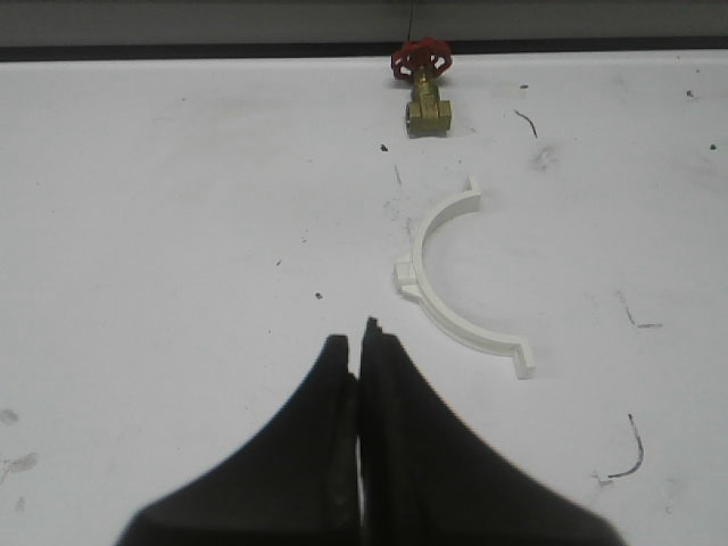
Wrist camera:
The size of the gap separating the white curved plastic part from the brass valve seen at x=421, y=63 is 60 millimeters.
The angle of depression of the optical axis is 60 deg.
